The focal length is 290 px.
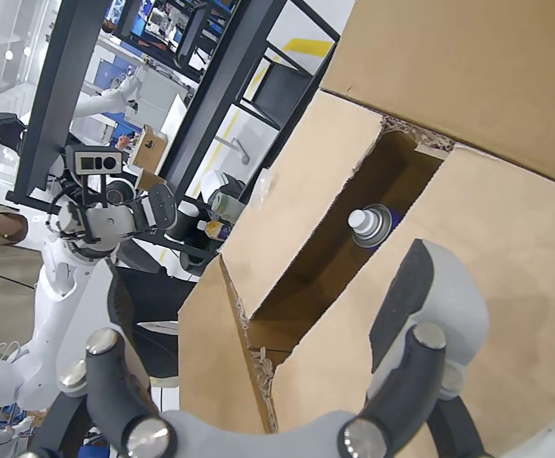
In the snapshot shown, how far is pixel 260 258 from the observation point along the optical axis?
0.309 meters

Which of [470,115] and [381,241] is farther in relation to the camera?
[381,241]

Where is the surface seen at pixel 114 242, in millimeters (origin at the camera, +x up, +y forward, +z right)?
(-21, 381, -216)

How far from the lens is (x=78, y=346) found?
0.259 feet

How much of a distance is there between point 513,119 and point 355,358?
154 mm

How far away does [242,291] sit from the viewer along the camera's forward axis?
31.8 centimetres

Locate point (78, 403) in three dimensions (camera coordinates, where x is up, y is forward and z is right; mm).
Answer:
(-44, 70, -50)

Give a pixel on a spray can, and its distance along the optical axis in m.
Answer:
[369, 224], 0.262 m

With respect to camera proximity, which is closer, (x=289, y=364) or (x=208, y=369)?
(x=289, y=364)

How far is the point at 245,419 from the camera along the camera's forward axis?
236 mm

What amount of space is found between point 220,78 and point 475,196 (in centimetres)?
75.0

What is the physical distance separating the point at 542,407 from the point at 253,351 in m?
0.219

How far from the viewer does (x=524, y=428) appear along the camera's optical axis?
106mm

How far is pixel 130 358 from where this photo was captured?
3.05 inches

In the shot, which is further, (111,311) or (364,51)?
(364,51)

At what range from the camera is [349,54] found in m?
0.266

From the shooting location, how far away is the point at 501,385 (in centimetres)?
11.7

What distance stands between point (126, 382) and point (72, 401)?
0.016 metres
